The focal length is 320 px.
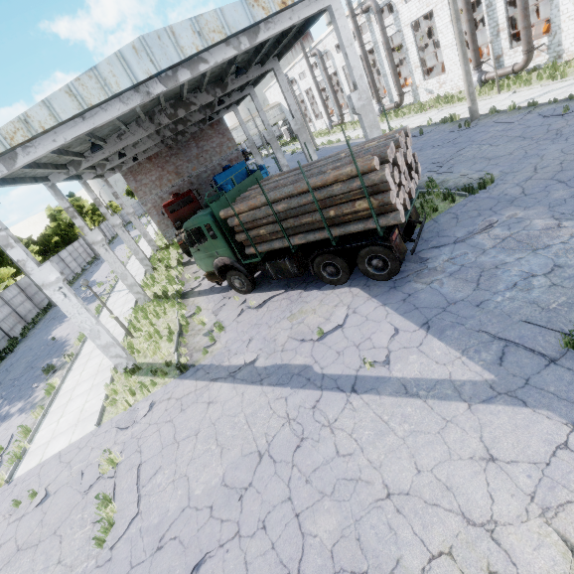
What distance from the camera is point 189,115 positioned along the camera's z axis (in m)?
21.2

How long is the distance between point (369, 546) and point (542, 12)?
47904mm

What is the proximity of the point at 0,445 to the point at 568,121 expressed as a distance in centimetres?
2533

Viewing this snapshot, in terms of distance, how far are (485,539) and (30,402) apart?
17389mm

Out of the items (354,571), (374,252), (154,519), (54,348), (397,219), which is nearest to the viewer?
(354,571)

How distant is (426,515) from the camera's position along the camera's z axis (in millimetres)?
4590

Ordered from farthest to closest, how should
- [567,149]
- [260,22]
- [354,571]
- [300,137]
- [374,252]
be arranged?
[300,137]
[567,149]
[260,22]
[374,252]
[354,571]

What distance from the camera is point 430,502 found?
4.69m

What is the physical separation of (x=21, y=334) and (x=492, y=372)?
3253 cm

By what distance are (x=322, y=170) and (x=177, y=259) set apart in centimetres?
1568

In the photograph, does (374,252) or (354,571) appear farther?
(374,252)

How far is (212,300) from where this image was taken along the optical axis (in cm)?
1446

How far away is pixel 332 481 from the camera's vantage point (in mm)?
5543

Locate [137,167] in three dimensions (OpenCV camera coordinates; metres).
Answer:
(-13.45, -10.77, 27.94)

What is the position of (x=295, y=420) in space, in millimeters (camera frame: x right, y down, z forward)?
(173, 2865, 6915)

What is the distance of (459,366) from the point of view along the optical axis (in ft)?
20.5

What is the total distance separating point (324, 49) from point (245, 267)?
144ft

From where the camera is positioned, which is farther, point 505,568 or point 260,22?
point 260,22

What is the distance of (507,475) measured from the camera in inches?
180

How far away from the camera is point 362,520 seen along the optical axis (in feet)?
16.0

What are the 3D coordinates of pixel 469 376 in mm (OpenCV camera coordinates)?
(3352, 1650, 5993)

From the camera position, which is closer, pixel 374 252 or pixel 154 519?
pixel 154 519

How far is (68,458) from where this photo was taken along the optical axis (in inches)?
372
